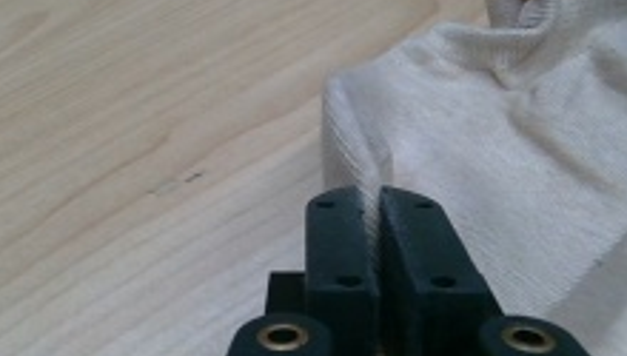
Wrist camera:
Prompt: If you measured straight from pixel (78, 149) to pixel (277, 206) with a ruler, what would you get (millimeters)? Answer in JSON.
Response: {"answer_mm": 73}

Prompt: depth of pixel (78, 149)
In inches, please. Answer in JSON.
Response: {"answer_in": 8.3}

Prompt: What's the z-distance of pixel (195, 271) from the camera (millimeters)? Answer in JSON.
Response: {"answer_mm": 180}

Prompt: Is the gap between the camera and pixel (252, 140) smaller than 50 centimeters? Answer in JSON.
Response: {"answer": true}

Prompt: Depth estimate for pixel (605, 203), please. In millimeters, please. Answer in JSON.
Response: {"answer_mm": 149}

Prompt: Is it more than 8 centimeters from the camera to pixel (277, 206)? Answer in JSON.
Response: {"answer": true}

